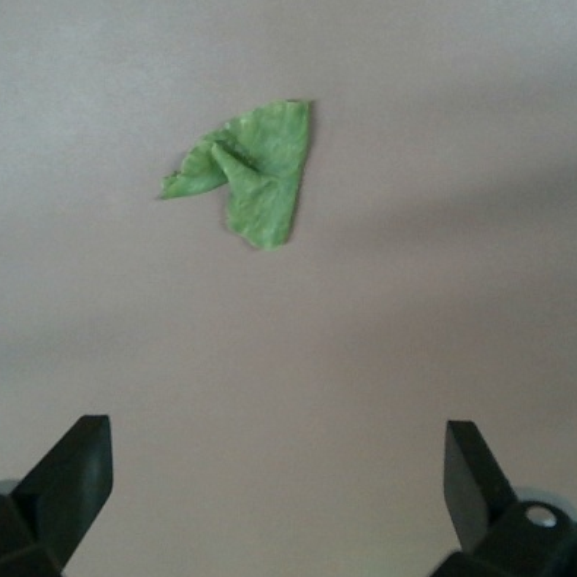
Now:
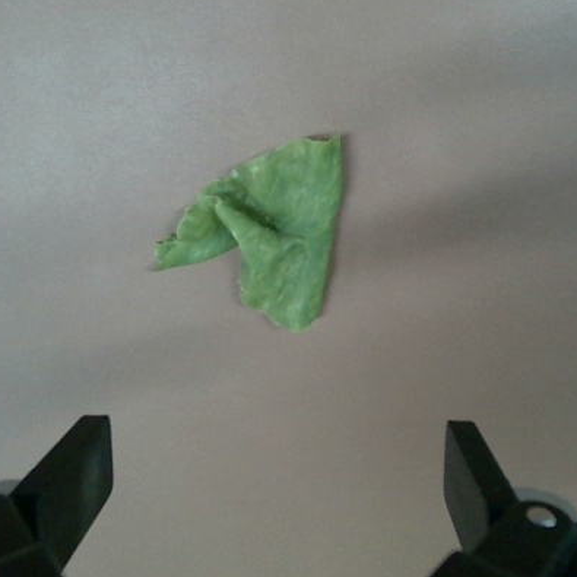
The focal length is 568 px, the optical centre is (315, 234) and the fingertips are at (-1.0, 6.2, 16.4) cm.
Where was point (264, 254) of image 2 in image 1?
[247, 187]
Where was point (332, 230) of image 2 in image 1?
[299, 172]
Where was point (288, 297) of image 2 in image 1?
[263, 223]
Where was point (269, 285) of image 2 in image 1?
[249, 213]
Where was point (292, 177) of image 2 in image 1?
[271, 129]
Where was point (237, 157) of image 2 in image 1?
[229, 114]
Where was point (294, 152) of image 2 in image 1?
[273, 110]
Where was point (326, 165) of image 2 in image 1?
[297, 121]
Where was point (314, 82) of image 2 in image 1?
[291, 59]
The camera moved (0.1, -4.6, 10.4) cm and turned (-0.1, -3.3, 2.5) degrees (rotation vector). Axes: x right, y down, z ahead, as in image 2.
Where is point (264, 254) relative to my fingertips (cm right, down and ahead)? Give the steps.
Same point in image 1: (247, 187)
Lens distortion: small
With the camera's turn undone = (247, 187) rotated by (0.1, 3.3, -2.5) degrees = (278, 189)
Shift in y = 189 - 254 = -65 px
Pixels from centre = 189 - 234 = -45 px
Depth = (focal length × move down - pixels from centre × move ahead) / shift = (568 × (-4.6) - (-45) × 10.4) / (-65) = (-2612.8 - (-468)) / (-65) = -2144.8 / (-65) = 33.0 cm
Right of the camera = (x - centre x) × depth / focal length = (264 - 315) × 33.0 / 568 = -3.0 cm
Down from the camera = (y - centre y) × depth / focal length = (254 - 234) × 33.0 / 568 = 1.2 cm
Offset = (right, down, depth) - fingertips = (-3.0, 1.2, 33.0) - (-1.0, 6.2, 16.4) = (-2.0, -5.0, 16.6) cm
Is that point where the fingertips would close? no
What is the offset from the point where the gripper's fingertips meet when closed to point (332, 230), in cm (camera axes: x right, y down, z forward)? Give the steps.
Same point in image 1: (299, 172)
Lens distortion: small
With the camera's turn undone = (299, 172) rotated by (0.1, 3.3, -2.5) degrees = (329, 171)
Shift in y = 171 - 230 = -59 px
Pixels from centre = 171 - 234 = -63 px
Depth = (focal length × move down - pixels from centre × move ahead) / shift = (568 × (-4.6) - (-63) × 10.4) / (-59) = (-2612.8 - (-655.2)) / (-59) = -1957.6 / (-59) = 33.2 cm
Right of the camera = (x - centre x) × depth / focal length = (332 - 315) × 33.2 / 568 = 1.0 cm
Down from the camera = (y - centre y) × depth / focal length = (230 - 234) × 33.2 / 568 = -0.2 cm
Offset = (right, down, depth) - fingertips = (1.0, -0.2, 33.2) - (-1.0, 6.2, 16.4) = (2.0, -6.4, 16.8) cm
Is that point where the fingertips would close? no
